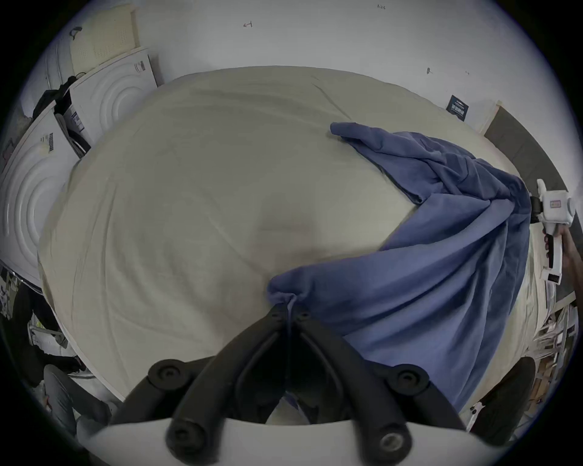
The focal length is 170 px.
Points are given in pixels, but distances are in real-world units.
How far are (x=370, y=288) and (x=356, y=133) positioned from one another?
17.9 centimetres

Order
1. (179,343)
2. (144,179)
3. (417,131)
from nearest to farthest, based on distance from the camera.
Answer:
(179,343) < (144,179) < (417,131)

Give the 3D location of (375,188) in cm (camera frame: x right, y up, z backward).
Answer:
(8.8, 4.7, -16.5)

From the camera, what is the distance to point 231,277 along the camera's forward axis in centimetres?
12.2

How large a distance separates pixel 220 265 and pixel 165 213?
8.8 centimetres

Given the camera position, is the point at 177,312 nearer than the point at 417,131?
Yes

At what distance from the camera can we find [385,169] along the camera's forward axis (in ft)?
0.572

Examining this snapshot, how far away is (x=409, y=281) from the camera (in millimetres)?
115

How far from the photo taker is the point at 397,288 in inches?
4.50

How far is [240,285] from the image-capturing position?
12.0 cm

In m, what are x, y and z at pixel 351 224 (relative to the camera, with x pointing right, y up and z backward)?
(0.052, 0.008, -0.145)

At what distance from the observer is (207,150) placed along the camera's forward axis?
187mm

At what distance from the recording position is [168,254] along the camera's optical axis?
0.127 meters

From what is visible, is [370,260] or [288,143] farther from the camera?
[288,143]

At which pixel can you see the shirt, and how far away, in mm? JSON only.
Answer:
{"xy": [441, 267], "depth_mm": 116}

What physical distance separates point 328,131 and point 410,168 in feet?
0.395

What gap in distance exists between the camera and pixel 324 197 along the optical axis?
0.512 feet

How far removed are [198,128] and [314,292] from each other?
287 mm
